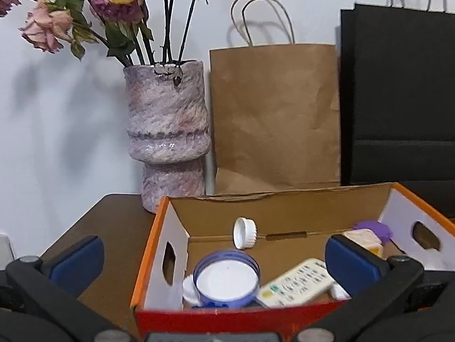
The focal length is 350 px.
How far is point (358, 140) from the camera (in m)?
0.47
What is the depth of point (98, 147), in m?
0.67
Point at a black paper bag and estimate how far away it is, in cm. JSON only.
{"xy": [417, 73], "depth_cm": 43.9}
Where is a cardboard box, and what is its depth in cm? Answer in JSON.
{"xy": [296, 222], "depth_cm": 46.5}
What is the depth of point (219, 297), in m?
0.32
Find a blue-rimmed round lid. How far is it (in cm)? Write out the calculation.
Location: (226, 277)
Edges: (193, 279), (259, 279)
Apparent size = 259 − 193 = 66 px
Real size ≈ 6.8 cm
Distance from the camera = focal length × real size ÷ apparent size = 350 × 6.8 ÷ 66 = 36.1 cm
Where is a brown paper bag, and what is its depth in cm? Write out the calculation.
Location: (275, 96)
Edges: (211, 94), (338, 89)
Apparent size = √((338 − 211)² + (94 − 89)²) = 127 px
Real size ≈ 20.5 cm
Distance from the camera = focal length × real size ÷ apparent size = 350 × 20.5 ÷ 127 = 56.5 cm
